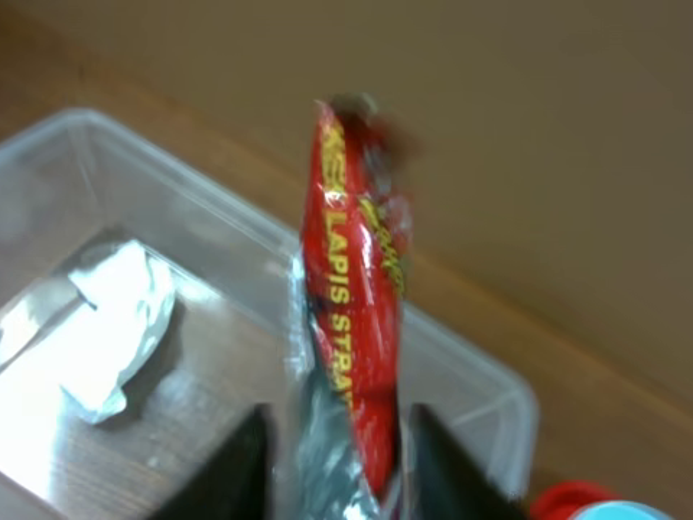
<question>How far off is the red wrapper @ (352, 237) from the hand's fingertips, in cm? Roughly is fine. Return JSON.</question>
<answer>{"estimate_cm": 4}</answer>
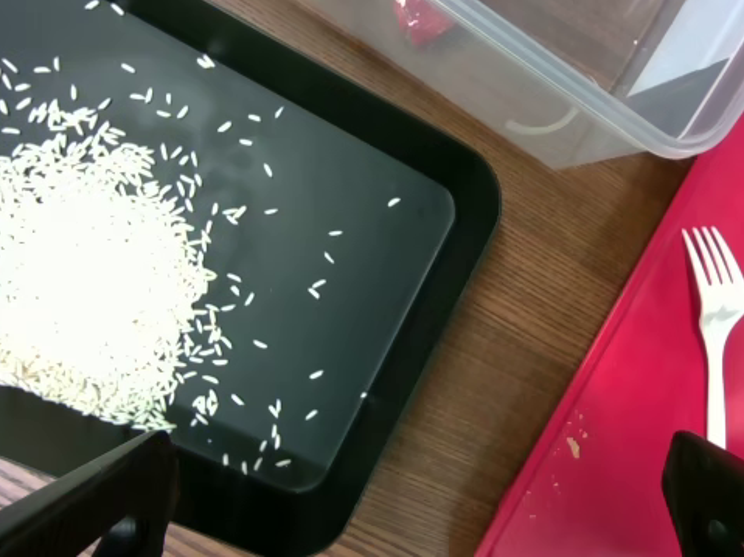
<question>How far off is the shallow black rectangular tray @ (280, 517) from the hand's fingertips, in cm? Roughly is fine. Return JSON.</question>
<answer>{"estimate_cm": 16}</answer>
